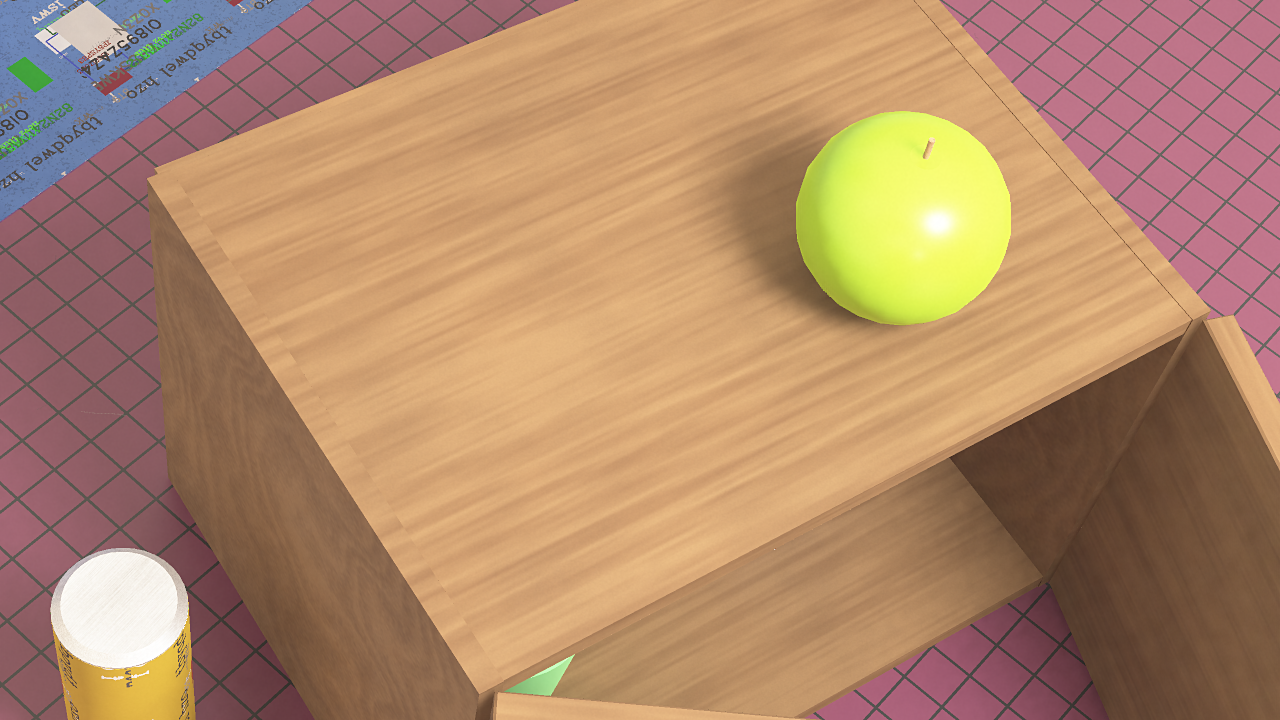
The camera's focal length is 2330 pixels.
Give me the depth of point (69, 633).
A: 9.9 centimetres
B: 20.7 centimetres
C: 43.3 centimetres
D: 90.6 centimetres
D
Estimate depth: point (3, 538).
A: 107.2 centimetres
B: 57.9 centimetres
A
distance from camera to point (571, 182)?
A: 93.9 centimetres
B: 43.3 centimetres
A
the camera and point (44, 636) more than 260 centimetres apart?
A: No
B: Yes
A
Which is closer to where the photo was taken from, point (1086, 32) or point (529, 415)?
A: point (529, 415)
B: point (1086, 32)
A
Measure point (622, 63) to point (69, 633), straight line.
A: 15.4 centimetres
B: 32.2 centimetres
B
